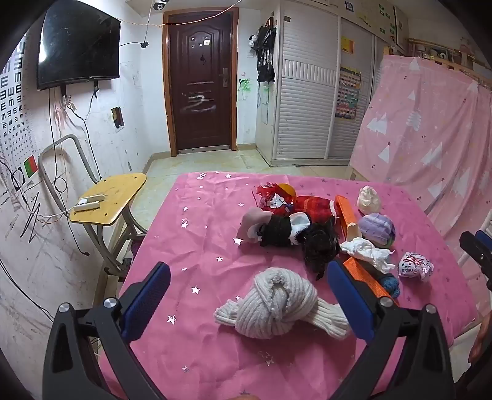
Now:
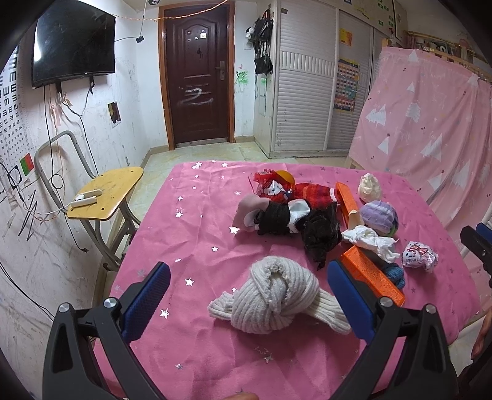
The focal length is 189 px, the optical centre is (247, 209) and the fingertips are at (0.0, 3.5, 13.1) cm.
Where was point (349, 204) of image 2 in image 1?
[348, 216]
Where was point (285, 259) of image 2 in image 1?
[286, 271]
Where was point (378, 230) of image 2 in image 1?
[376, 242]
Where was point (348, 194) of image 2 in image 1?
[347, 206]
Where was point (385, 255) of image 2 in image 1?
[380, 266]
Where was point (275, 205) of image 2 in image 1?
[277, 218]
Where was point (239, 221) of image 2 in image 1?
[242, 233]
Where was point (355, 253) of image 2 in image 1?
[352, 264]
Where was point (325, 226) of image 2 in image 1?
[324, 240]
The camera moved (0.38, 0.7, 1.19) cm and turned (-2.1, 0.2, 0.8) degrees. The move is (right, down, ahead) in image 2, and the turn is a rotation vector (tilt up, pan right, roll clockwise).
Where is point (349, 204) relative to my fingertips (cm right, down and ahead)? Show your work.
In image 1: (348, 216)
Lens distortion: too large to triangulate
Estimated depth ≈ 23.9 cm
Right of the camera ≈ 14.4 cm
Down from the camera ≈ -0.8 cm
From the fingertips = (right, down, depth) - fingertips = (14.4, -0.8, 23.9) - (0.0, 3.5, 13.1) = (14.4, -4.3, 10.8) cm
Would closing now pinch that exact spot? no
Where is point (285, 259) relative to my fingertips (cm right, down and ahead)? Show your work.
In image 1: (286, 271)
Lens distortion: small
With the camera's turn undone = (286, 271) rotated by (2.1, -0.2, -0.8) degrees = (286, 263)
Disparity in y = 263 - 259 = 4 px, too small to triangulate
Estimated depth ≈ 14.0 cm
Right of the camera = (x - centre x) · depth / focal length = (285 - 247) · 14.0 / 189 = 2.8 cm
Down from the camera = (y - centre y) · depth / focal length = (259 - 209) · 14.0 / 189 = 3.7 cm
From the fingertips = (right, down, depth) - fingertips = (2.8, 3.7, 14.0) - (0.0, 3.5, 13.1) = (2.8, 0.2, 0.9) cm
Would closing now pinch that exact spot? maybe
